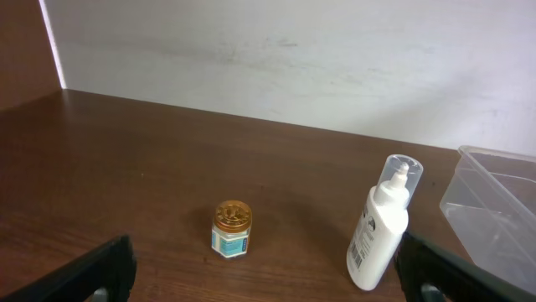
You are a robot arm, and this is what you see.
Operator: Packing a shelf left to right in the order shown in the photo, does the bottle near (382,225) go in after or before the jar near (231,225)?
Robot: after
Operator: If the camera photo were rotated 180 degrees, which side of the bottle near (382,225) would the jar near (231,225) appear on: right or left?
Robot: right
